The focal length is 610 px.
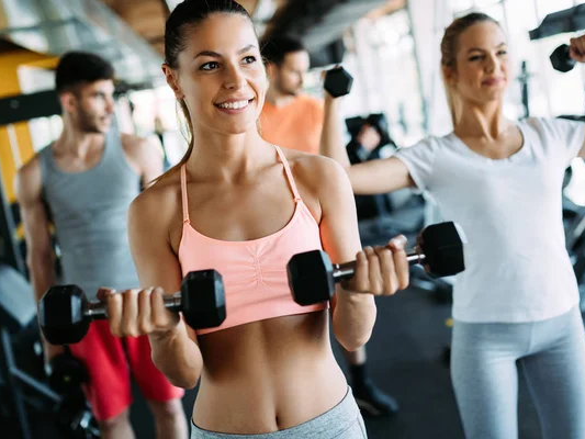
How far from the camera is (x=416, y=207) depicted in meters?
7.40

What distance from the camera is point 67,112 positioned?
2.09 m

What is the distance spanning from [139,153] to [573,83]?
3222mm

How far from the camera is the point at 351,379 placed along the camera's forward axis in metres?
2.86

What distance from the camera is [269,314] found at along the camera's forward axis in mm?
1061

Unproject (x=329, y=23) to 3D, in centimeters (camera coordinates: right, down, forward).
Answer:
(47, -246, 761)

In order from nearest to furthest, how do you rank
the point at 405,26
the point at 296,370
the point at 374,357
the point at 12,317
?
the point at 296,370
the point at 12,317
the point at 374,357
the point at 405,26

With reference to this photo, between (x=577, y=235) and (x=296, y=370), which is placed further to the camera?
(x=577, y=235)

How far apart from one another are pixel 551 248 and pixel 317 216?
2.15ft

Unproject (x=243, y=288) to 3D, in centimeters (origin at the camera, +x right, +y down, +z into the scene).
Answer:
(-9, 12, 105)

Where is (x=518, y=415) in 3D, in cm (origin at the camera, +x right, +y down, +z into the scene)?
(96, 83, 257)

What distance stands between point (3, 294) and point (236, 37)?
2.11 meters

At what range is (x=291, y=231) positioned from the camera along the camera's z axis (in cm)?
107

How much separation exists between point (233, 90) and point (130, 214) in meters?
0.31

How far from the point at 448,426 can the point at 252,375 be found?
5.87ft

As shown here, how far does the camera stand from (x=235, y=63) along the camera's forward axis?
1.06 metres

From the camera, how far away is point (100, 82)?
2.09 meters

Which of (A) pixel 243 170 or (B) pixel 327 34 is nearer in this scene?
(A) pixel 243 170

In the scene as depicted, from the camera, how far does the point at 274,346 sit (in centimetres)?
108

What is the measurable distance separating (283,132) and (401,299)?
226 cm

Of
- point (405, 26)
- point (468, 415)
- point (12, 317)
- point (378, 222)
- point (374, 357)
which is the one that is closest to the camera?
point (468, 415)

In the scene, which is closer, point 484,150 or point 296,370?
point 296,370

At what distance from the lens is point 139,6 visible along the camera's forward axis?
6.80m
